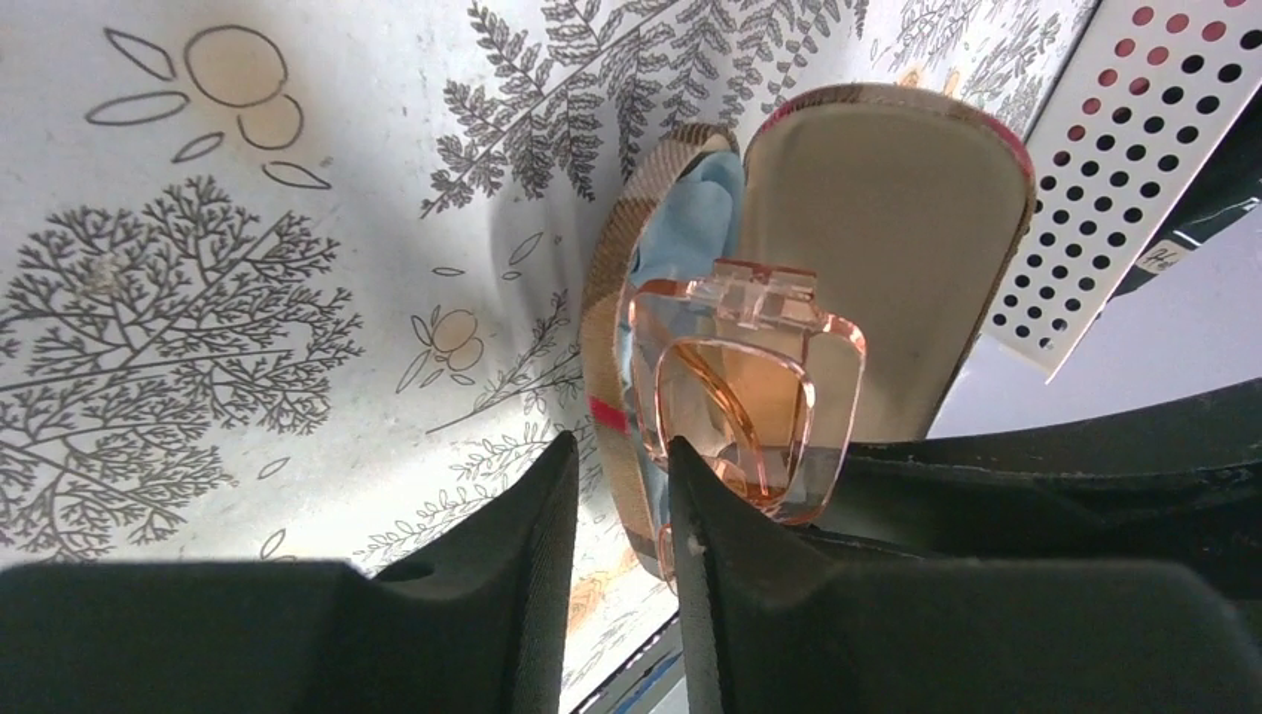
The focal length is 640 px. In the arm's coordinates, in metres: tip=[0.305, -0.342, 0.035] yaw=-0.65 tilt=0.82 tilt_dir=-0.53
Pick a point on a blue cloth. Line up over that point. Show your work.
Blue cloth: pixel (694, 223)
Where the gripper would land: (625, 444)
Offset right in the image ≈ 0.025 m
Offset up in the image ≈ 0.047 m
Image right, in the arm's axes = (cos(yaw), sin(yaw)) = (cos(-0.65), sin(-0.65)) = (0.796, -0.605)
Image up, in the arm's axes = (-sin(yaw), cos(yaw)) = (0.605, 0.796)
Move = offset right · image right + offset up · image up = 0.025 · (0.796, -0.605) + 0.047 · (0.605, 0.796) = (0.048, 0.022) m
Goal = tip + move = (0.305, -0.342) + (0.048, 0.022) = (0.353, -0.320) m
Length of the move = √(0.048² + 0.022²) = 0.053 m
Already lined up (within 0.02 m)? 0.053 ≥ 0.02, so no
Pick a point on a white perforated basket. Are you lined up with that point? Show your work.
White perforated basket: pixel (1163, 70)
Where the gripper would land: (625, 444)
Offset right in the image ≈ 0.368 m
Offset up in the image ≈ -0.004 m
Image right, in the arm's axes = (cos(yaw), sin(yaw)) = (cos(-0.65), sin(-0.65)) = (0.796, -0.605)
Image up, in the arm's axes = (-sin(yaw), cos(yaw)) = (0.605, 0.796)
Move = offset right · image right + offset up · image up = 0.368 · (0.796, -0.605) + (-0.004) · (0.605, 0.796) = (0.291, -0.226) m
Goal = tip + move = (0.305, -0.342) + (0.291, -0.226) = (0.596, -0.568) m
Length of the move = √(0.291² + (-0.226)²) = 0.368 m
Lined up (within 0.02 m)? 0.368 ≥ 0.02, so no
